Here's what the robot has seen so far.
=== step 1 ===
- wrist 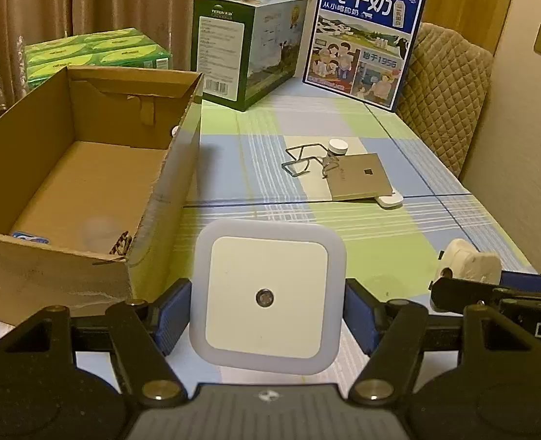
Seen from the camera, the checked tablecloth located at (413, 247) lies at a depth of 17.7 inches.
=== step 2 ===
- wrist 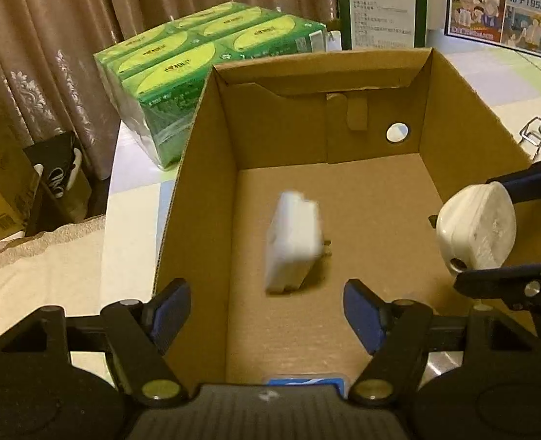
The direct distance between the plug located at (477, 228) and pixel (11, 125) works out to 67.9 inches.
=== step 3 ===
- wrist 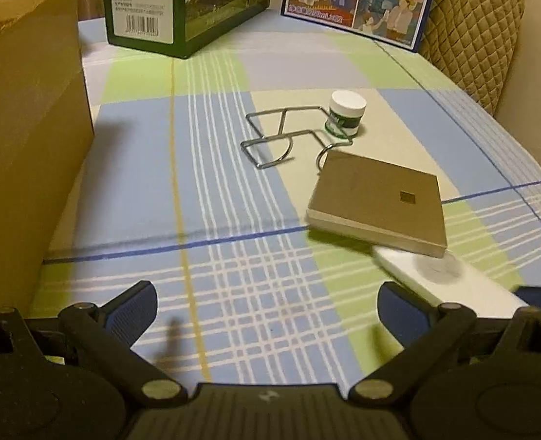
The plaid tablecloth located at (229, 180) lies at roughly 10.1 inches from the camera.
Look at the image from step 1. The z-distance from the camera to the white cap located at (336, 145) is 21.7 inches.
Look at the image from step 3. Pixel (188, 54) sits 14.9 inches from the camera.
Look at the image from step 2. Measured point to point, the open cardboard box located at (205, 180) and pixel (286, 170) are 5.7 inches apart.
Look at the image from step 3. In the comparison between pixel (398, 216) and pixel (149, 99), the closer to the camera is pixel (398, 216).
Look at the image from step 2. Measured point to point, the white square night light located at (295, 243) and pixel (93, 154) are 59.5 inches apart.
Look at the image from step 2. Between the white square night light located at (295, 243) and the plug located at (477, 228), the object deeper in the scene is the white square night light.
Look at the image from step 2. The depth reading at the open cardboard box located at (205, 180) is 10.2 inches.
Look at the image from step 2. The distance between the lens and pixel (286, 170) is 15.3 inches.
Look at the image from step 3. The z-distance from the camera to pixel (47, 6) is 5.9 inches.
